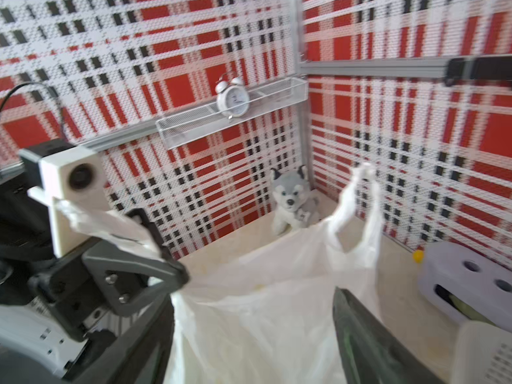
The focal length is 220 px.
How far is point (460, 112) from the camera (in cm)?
42.8
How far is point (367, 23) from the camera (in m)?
0.509
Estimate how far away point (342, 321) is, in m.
0.088
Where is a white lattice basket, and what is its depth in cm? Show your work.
Position in the image: (200, 120)
Edge pixels: (160, 135), (307, 86)
Size in the image = √((307 − 160)² + (135 − 86)²) = 155 px
Real size ≈ 45.1 cm
Depth = focal length × real size ÷ size in the image = 220 × 45.1 ÷ 155 = 64.0 cm
